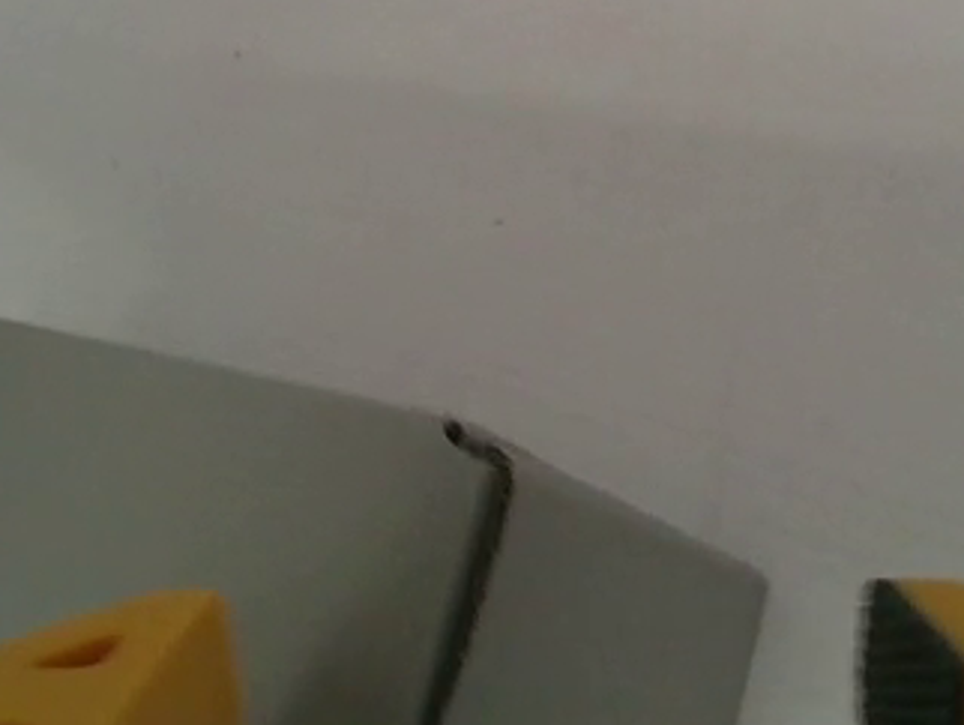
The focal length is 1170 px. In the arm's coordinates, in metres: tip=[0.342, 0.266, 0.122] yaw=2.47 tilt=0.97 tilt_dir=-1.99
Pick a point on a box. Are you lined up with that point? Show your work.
Box: pixel (16, 492)
Spot straight below the gripper: (801, 713)
Offset right in the image ~ -0.066 m
Offset up in the image ~ 0.018 m
Image right, in the arm's axes = (cos(yaw), sin(yaw)) = (cos(2.47), sin(2.47)) = (-0.783, 0.622)
Image up, in the arm's axes = (-sin(yaw), cos(yaw)) = (-0.622, -0.783)
Move = offset right * image right + offset up * image up = -0.066 * (-0.783, 0.622) + 0.018 * (-0.622, -0.783) = (0.040, -0.055) m
New position = tip + move = (0.342, 0.266) + (0.040, -0.055) = (0.382, 0.211) m
Distance to move = sqrt(0.040**2 + (-0.055)**2) = 0.068 m
Lined up (within 0.02 m)? 0.068 >= 0.02, so no
